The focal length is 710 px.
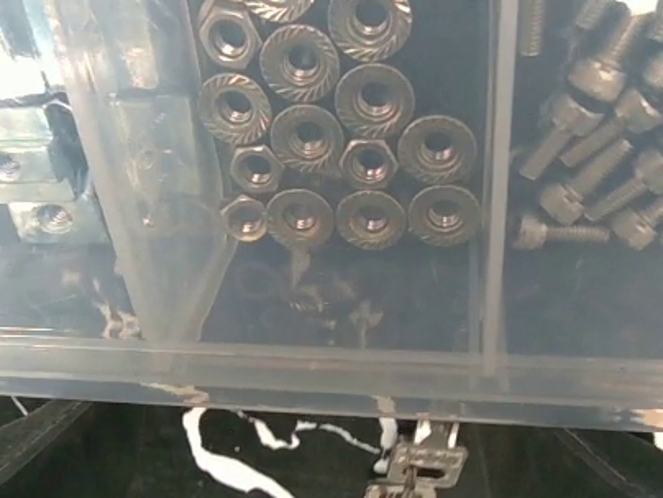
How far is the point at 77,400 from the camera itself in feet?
0.385

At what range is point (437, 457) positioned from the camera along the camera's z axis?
17.5cm

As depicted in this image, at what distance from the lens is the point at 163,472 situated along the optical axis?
19.8cm

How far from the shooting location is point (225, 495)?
20.0cm

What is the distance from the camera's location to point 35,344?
0.384ft

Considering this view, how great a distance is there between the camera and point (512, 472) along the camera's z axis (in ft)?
0.394

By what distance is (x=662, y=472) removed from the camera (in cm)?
8.6
